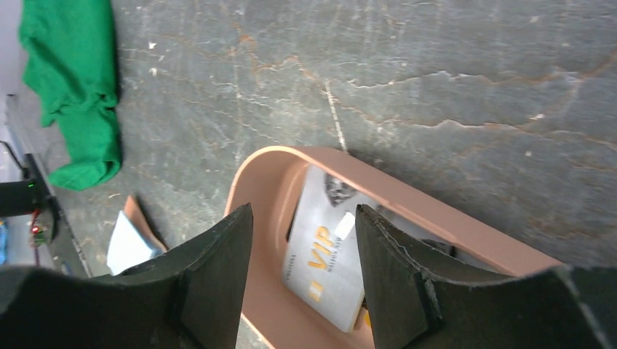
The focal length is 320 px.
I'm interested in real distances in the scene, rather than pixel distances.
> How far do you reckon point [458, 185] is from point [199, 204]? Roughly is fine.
8 inches
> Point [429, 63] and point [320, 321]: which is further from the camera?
point [320, 321]
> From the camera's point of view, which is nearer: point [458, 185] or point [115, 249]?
point [458, 185]
